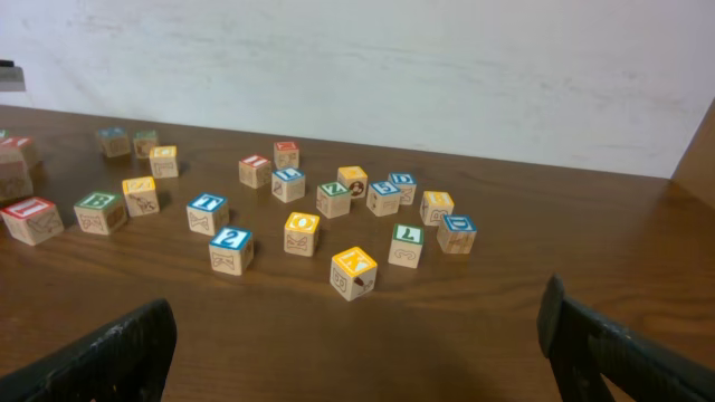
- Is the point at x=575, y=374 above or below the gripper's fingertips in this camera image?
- In the camera image, the point at x=575, y=374 is below the gripper's fingertips.
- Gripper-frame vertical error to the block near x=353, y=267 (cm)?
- The gripper's vertical error to the block near x=353, y=267, expressed in its own frame, is 11.0cm down.
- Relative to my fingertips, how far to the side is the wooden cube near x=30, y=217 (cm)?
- Something like 29.5cm to the left.
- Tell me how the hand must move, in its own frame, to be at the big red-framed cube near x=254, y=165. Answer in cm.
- It's 12.6cm to the left, 7.7cm down and 35.4cm forward.
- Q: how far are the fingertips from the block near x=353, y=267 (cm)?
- roughly 21.6cm
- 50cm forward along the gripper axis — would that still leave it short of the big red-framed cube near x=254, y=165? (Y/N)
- N
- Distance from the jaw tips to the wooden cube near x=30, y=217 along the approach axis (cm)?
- 21.6cm.
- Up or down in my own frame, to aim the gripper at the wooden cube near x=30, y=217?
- In the gripper's frame, the vertical direction toward the wooden cube near x=30, y=217 is down.
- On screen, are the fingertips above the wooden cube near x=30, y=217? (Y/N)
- N.
